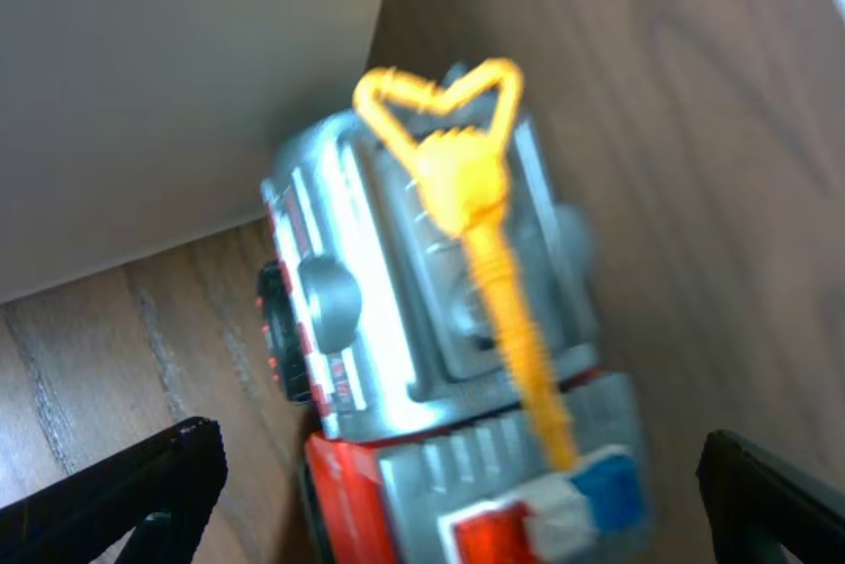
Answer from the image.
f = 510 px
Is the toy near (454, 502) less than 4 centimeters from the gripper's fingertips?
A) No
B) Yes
B) Yes
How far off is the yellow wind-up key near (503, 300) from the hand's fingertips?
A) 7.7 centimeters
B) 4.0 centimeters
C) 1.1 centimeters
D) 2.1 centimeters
B) 4.0 centimeters
